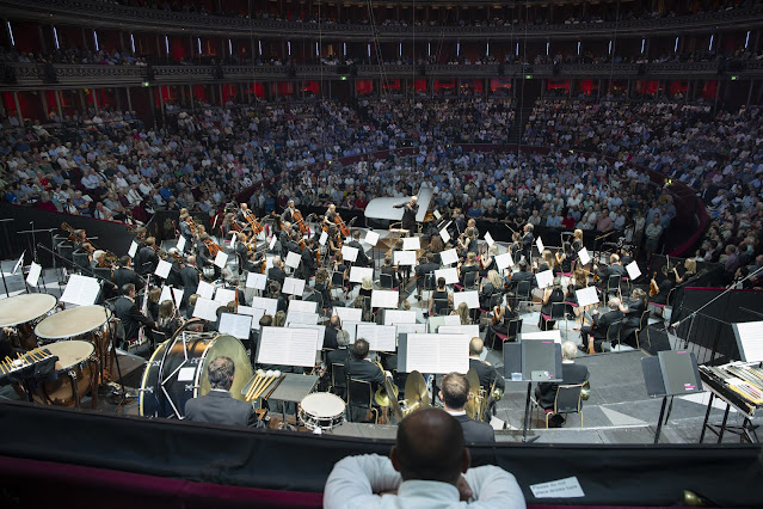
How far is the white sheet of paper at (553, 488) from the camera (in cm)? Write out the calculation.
Edges: (530, 490), (581, 486)
Physical size ≈ 26.7 cm
Apparent size = sqrt((581 - 530)^2 + (490 - 486)^2) = 51 px
Focal length ≈ 520 px
Distance = focal length * physical size / apparent size = 520 * 26.7 / 51 = 272.2 cm
